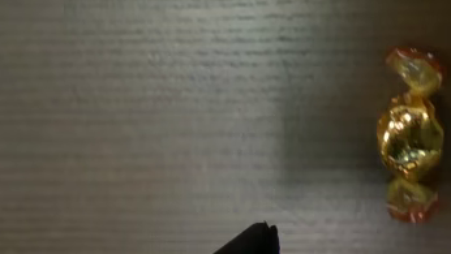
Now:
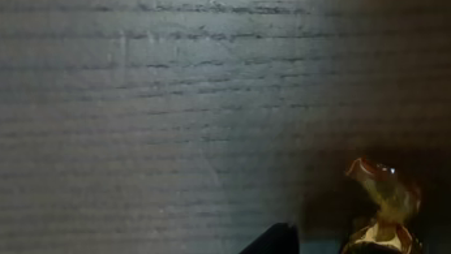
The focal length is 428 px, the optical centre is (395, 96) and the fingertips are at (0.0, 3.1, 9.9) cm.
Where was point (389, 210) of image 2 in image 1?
[418, 87]
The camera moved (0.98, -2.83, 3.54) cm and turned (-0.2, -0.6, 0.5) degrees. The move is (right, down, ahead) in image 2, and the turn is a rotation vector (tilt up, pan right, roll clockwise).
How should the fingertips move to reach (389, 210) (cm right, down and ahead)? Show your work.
Match in image 1: (418, 87)
Lens distortion: small
Corrected for the turn = (418, 87) rotated by (0.2, 0.6, -0.5) degrees = (422, 85)
Disparity in y = 85 - 210 = -125 px
Pixels from centre = 85 - 96 = -11 px
Depth = (focal length * move down - pixels from centre * move ahead) / disparity = (428 * (-2.83) - (-11) * 3.54) / (-125) = (-1211.24 - (-38.94)) / (-125) = -1172.3 / (-125) = 9.4 cm
Right of the camera = (x - centre x) * depth / focal length = (389 - 395) * 9.4 / 428 = -0.1 cm
Down from the camera = (y - centre y) * depth / focal length = (210 - 96) * 9.4 / 428 = 2.5 cm
From the fingertips = (right, down, depth) - fingertips = (-0.1, 2.5, 9.4) - (0.0, 3.1, 9.9) = (-0.1, -0.6, -0.5) cm
Between the fingers? yes
